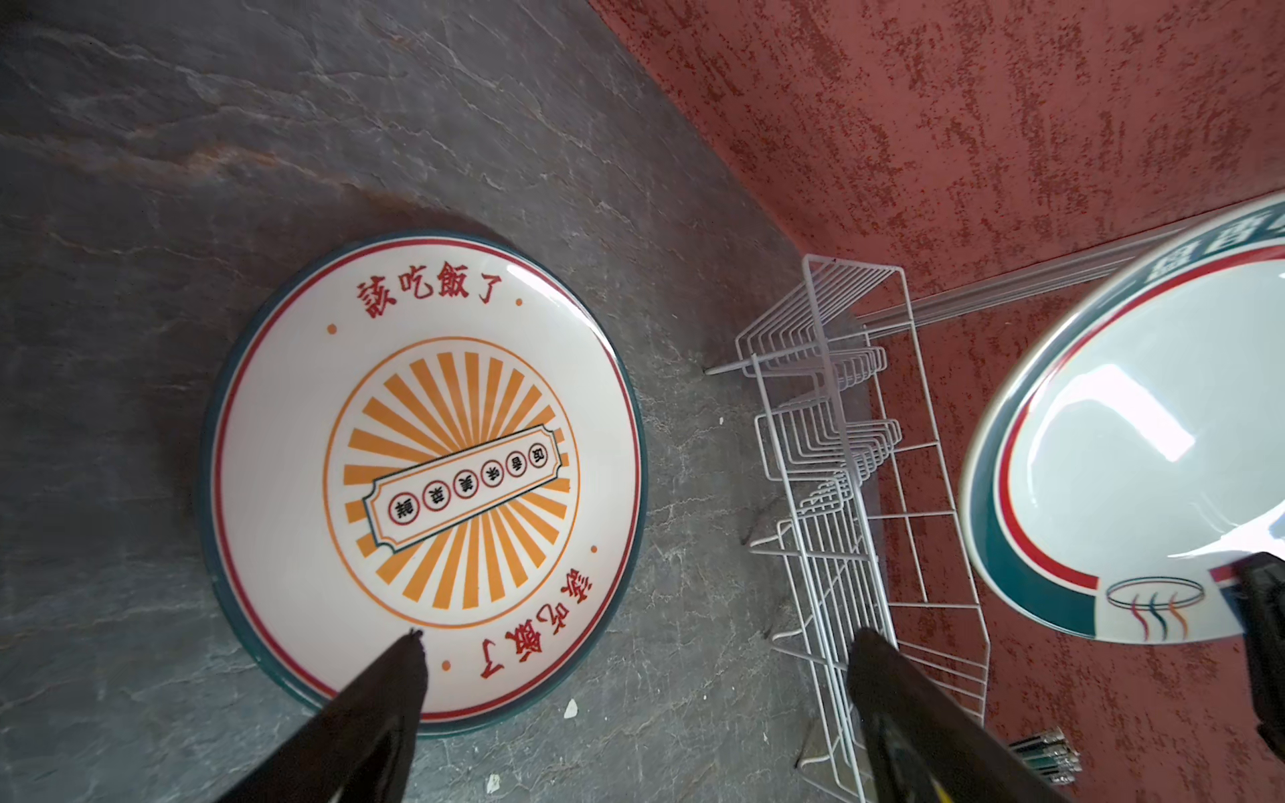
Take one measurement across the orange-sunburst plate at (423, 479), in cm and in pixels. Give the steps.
Physical size ~ 19.7 cm
Edges: (206, 422), (639, 536)
Size in the image = sqrt((639 - 206)**2 + (536 - 422)**2) = 448 px
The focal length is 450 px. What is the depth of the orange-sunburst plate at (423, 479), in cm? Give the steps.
Depth = focal length * physical size / size in the image = 450 * 19.7 / 448 = 19.8 cm
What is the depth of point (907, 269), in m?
0.710
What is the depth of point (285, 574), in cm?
15.4
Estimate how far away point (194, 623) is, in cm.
14.9
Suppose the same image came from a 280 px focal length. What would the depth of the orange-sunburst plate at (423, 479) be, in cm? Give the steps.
Depth = focal length * physical size / size in the image = 280 * 19.7 / 448 = 12.3 cm
